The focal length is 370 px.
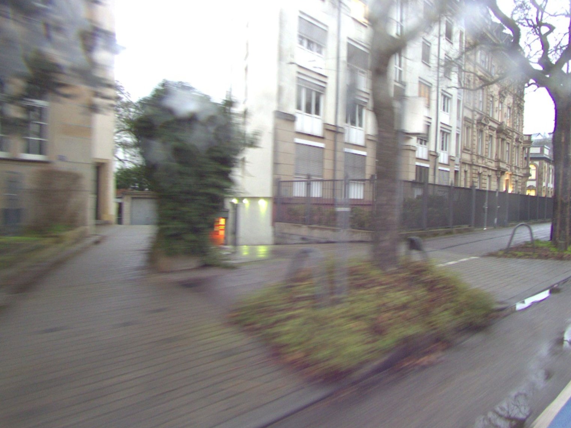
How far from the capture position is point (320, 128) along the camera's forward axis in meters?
18.6

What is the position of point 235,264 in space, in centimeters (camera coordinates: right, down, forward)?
(-96, 93, 725)

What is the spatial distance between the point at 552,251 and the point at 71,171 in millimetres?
13589

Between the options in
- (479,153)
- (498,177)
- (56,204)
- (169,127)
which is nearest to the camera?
(169,127)

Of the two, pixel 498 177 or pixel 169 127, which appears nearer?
pixel 169 127

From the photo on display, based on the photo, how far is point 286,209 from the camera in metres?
16.5

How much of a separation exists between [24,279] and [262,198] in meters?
13.0

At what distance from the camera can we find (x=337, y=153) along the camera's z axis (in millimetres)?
19300

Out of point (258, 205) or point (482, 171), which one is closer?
point (258, 205)

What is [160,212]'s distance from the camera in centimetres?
633

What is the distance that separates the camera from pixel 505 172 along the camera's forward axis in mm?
38906

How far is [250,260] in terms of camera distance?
25.7 feet

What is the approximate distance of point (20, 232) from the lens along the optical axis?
8485 millimetres

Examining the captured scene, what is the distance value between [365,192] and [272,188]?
22.8ft

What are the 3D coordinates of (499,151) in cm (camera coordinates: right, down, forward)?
(2171, -607, 3759)

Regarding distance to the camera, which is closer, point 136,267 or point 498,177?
point 136,267

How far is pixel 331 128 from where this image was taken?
61.9ft

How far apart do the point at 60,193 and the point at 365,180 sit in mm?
15947

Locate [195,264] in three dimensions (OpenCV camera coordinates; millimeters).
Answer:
(-1651, 889, 6909)

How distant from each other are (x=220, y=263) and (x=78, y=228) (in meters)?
5.20

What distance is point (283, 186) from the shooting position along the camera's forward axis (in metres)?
16.7

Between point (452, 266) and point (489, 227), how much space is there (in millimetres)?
12210

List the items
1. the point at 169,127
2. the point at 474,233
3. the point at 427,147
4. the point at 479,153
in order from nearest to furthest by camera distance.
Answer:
the point at 169,127 < the point at 474,233 < the point at 427,147 < the point at 479,153
